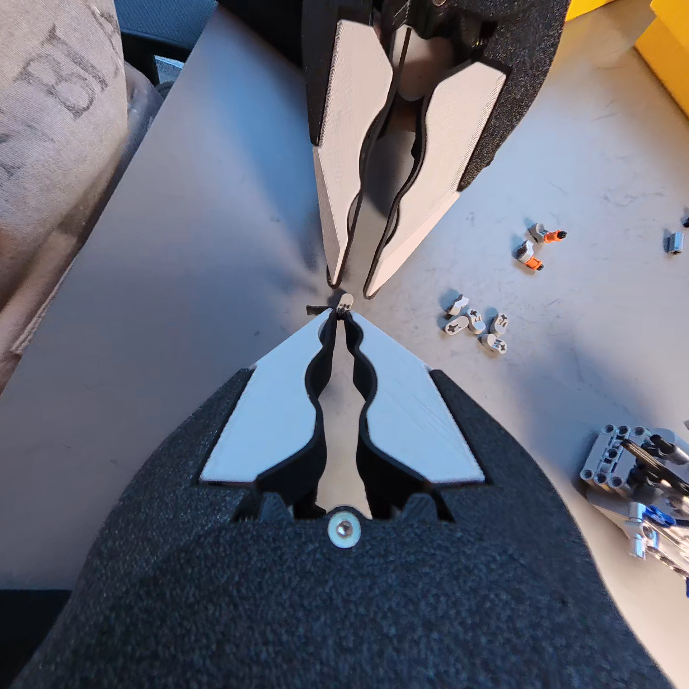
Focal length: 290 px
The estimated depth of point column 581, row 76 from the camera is 242 mm.
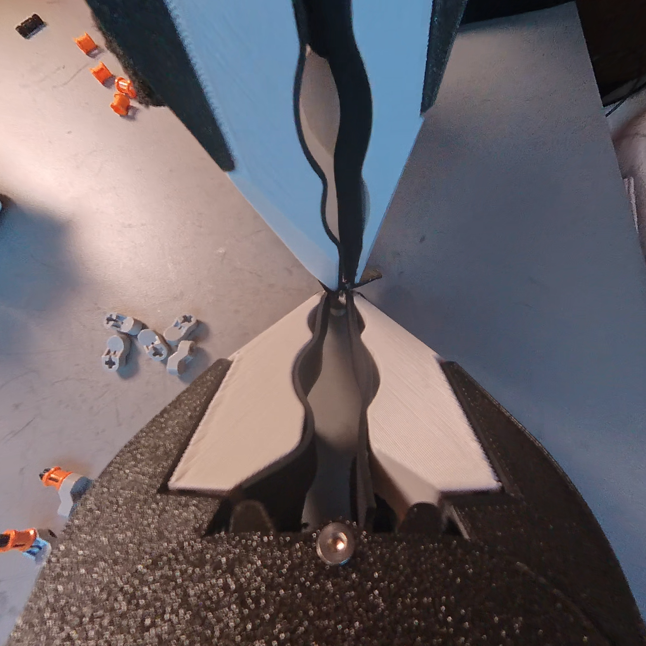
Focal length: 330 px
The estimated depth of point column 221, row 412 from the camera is 81 mm.
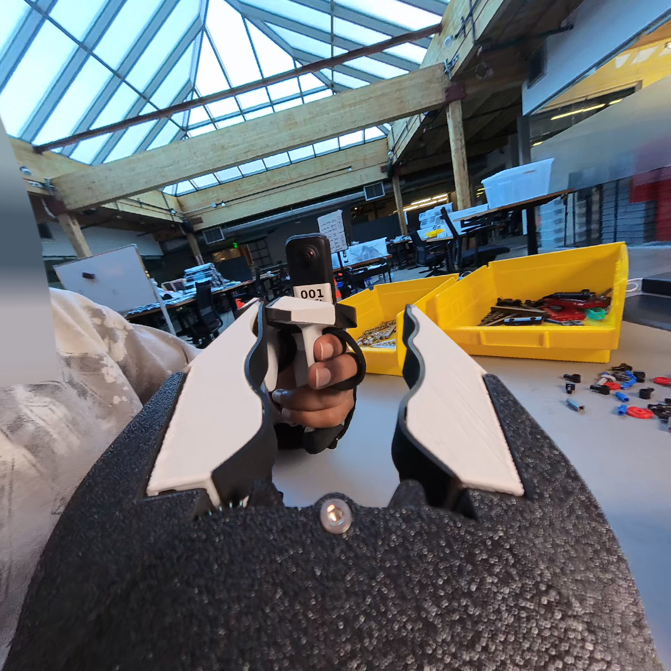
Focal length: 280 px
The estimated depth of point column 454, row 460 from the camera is 65 mm.
